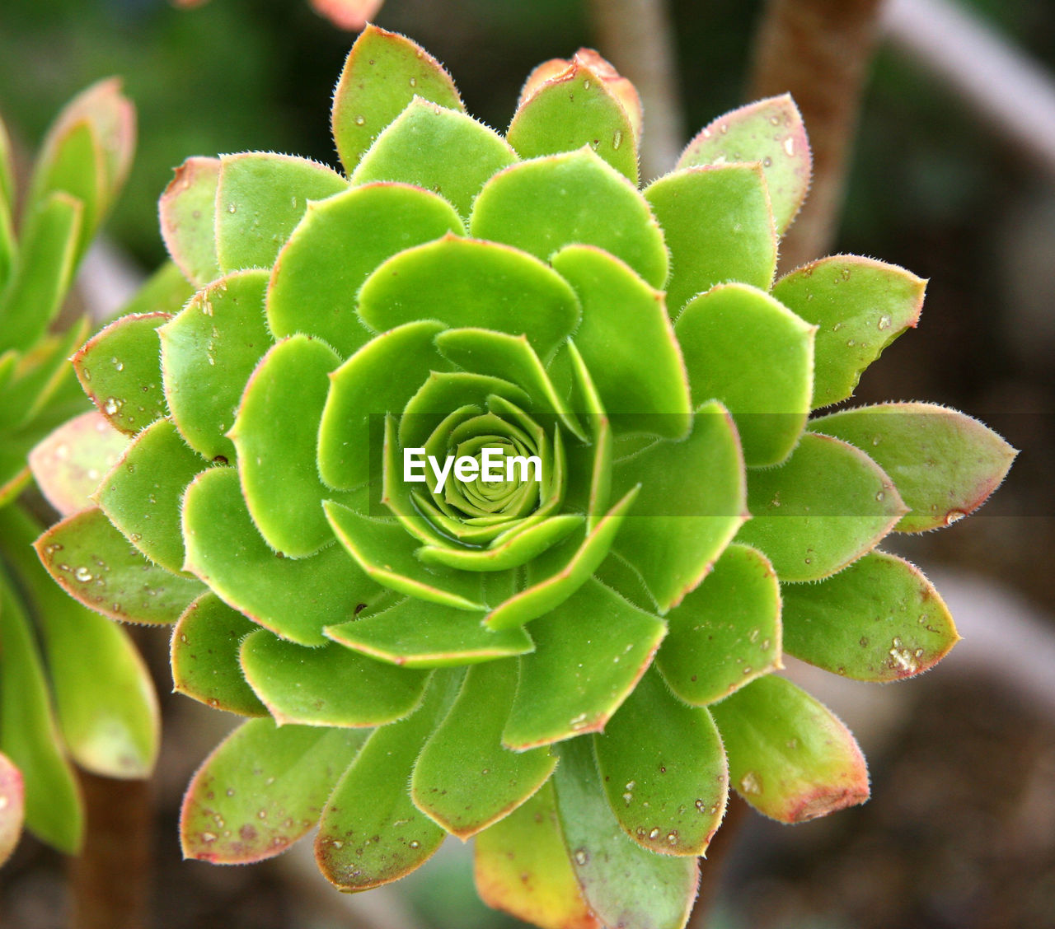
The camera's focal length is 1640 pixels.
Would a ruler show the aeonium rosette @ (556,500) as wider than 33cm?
no
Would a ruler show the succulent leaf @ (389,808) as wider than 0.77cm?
yes
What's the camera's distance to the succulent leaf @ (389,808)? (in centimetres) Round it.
approximately 25cm
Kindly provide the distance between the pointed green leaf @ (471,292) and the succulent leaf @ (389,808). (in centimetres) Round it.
approximately 8cm
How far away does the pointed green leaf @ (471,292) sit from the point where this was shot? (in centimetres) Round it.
approximately 24cm
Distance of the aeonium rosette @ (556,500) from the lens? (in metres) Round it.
approximately 0.25m
